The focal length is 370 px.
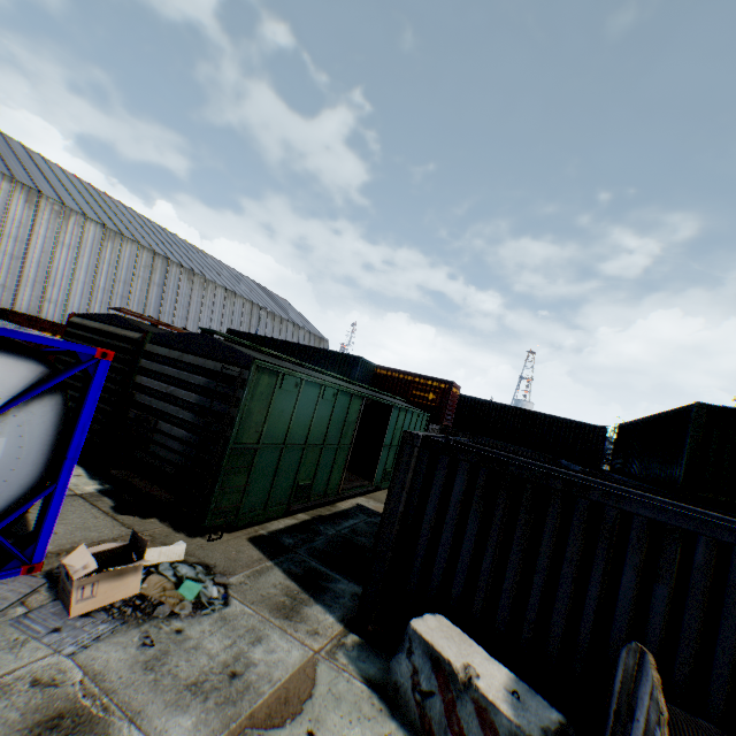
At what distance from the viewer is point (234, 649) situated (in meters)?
4.42

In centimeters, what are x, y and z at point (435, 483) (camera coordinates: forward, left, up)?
(533, -97, -167)

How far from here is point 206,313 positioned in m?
38.8

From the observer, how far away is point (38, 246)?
2564 centimetres

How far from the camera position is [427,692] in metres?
4.01

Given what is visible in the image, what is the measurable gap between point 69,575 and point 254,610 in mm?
2368

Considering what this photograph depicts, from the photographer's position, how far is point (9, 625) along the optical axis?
391 centimetres

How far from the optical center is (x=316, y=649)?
480 cm

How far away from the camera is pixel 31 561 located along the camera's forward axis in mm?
4758

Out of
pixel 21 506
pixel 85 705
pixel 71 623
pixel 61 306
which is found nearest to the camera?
pixel 85 705

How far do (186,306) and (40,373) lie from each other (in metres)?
35.4

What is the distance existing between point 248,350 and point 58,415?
391 cm

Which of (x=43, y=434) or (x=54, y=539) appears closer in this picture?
(x=43, y=434)

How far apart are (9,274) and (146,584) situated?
2940 centimetres

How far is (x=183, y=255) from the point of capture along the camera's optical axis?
39906 mm

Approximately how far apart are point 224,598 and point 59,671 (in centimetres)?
203

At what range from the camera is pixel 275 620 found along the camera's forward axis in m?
5.15

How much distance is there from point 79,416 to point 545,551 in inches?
249

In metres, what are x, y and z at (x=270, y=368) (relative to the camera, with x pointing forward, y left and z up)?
(7.32, 1.93, -0.01)

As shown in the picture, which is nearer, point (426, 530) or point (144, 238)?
point (426, 530)

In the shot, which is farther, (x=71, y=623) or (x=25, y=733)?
(x=71, y=623)

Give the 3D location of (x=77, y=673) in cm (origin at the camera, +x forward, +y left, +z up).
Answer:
(358, 282, -297)

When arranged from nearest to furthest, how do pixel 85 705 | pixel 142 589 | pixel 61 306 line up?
pixel 85 705
pixel 142 589
pixel 61 306
